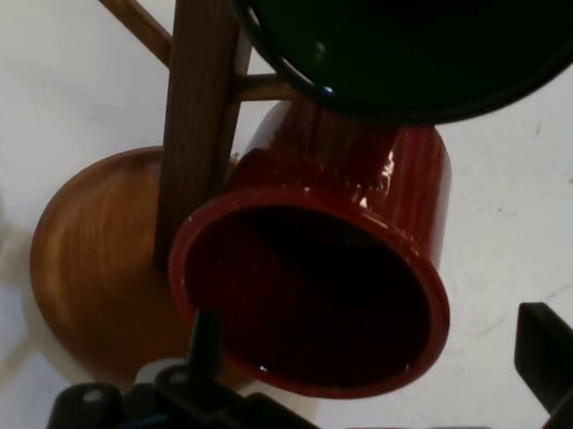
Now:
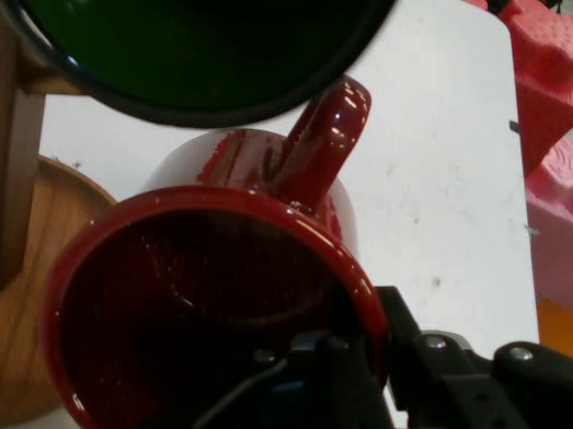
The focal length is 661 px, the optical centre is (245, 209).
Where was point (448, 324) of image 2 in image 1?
out of view
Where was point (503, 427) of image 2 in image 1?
on the gripper
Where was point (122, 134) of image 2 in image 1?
hidden
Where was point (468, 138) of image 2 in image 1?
out of view
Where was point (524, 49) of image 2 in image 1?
out of view
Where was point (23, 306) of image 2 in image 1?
hidden
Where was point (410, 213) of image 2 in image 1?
[567, 177]
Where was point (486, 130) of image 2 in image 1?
out of view
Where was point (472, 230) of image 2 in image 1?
out of view
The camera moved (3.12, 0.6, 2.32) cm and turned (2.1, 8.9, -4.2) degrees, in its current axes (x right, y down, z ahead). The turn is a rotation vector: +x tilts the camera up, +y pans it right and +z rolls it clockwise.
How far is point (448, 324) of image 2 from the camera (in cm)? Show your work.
Same point in image 1: out of view, so can't triangulate
Depth: about 39.1 cm
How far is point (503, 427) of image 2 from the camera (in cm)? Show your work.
Same point in image 1: it moves with the camera, so can't triangulate
Depth: about 10.3 cm
